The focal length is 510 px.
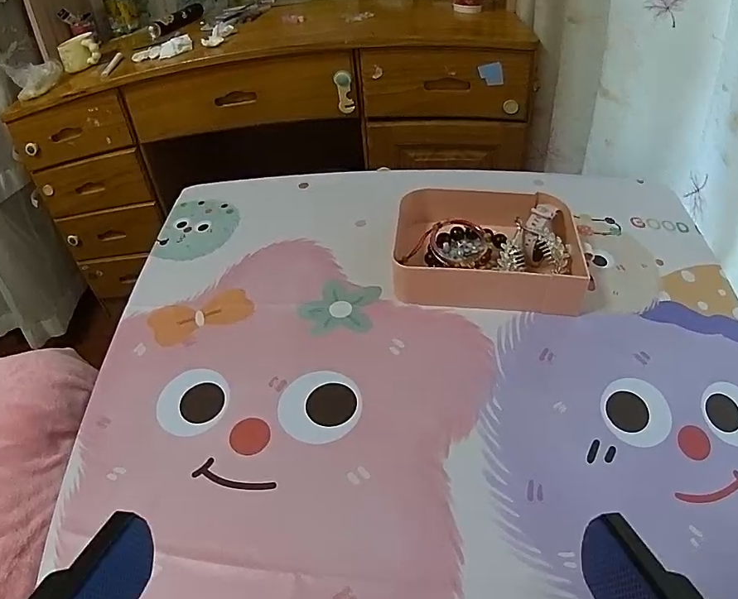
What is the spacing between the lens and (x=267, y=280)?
0.51 meters

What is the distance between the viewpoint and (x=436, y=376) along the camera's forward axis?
41.4 centimetres

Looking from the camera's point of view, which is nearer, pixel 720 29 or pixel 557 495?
pixel 557 495

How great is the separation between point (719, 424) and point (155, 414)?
49.3cm

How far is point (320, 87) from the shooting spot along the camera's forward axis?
942 millimetres

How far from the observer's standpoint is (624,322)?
17.46 inches

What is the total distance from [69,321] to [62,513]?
3.934 feet

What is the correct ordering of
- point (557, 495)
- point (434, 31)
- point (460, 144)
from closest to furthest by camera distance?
point (557, 495) → point (434, 31) → point (460, 144)

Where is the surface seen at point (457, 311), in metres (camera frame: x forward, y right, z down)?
(0.464, 0.081, 0.010)

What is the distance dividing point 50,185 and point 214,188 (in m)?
0.74

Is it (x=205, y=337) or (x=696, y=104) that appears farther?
(x=696, y=104)

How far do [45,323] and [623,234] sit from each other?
1430 millimetres

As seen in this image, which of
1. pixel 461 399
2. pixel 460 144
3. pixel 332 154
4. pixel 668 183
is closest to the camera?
pixel 461 399

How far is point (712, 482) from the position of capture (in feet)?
1.06

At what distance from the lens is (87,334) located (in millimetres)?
1388

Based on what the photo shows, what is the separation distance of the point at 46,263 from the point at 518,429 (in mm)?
1372

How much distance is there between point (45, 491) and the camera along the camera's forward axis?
1.709ft

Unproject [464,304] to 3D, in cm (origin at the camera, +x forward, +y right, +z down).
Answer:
(46.4, 8.7, 0.3)

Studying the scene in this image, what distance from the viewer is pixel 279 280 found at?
0.51m

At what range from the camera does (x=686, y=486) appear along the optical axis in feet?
1.06

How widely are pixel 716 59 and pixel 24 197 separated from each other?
1.49 m

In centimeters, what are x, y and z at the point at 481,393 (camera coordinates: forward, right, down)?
(39.9, 9.1, 7.4)

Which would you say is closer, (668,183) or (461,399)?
(461,399)
